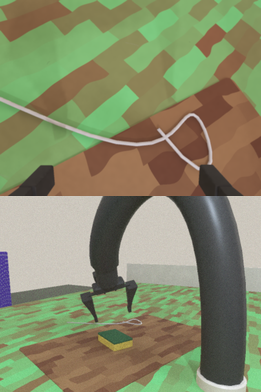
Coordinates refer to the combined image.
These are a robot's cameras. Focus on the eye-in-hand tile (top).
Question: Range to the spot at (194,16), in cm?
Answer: approx. 27.6 centimeters

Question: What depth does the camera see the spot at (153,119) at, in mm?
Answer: approx. 182 millimeters

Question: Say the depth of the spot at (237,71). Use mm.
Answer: approx. 249 millimeters

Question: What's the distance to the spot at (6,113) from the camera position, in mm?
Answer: approx. 150 millimeters

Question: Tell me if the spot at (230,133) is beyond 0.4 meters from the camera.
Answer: no

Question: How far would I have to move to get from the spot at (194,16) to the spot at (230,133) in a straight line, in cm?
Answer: approx. 20.5 centimeters

